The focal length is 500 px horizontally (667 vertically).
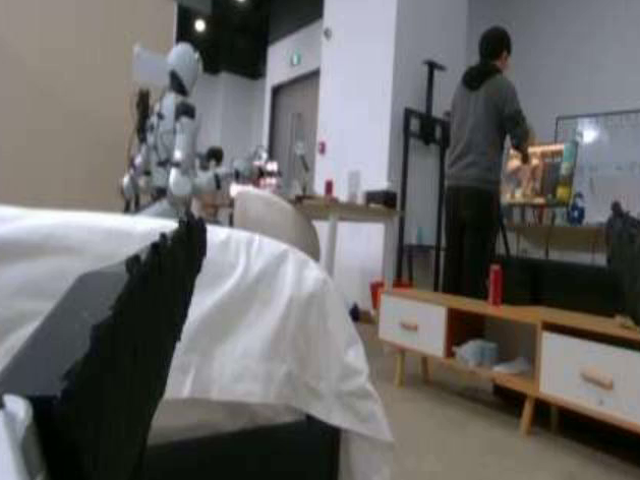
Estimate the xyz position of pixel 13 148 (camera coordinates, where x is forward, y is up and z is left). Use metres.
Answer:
(3.603, 0.471, 2.080)

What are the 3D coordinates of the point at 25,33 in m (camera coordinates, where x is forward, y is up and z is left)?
(3.621, 1.079, 2.016)

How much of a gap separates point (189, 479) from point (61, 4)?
3.795 m

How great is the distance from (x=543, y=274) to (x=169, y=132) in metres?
1.878

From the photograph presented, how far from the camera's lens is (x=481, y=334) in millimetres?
2284

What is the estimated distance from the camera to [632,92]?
4.294m

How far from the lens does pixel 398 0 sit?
14.508 ft

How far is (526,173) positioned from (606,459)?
1.960 metres

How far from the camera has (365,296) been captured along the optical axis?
4.339 meters

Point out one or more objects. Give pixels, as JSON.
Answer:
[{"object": "whiteboard", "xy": [638, 159]}]

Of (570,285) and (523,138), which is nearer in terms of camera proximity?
(570,285)

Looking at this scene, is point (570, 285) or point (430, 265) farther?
point (430, 265)

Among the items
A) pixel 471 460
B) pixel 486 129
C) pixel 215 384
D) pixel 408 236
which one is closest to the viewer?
pixel 215 384

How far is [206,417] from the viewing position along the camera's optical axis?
27.56 inches

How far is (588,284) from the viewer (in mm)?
1926

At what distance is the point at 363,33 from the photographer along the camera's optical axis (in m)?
4.789

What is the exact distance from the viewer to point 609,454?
1767 mm

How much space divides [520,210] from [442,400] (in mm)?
1598
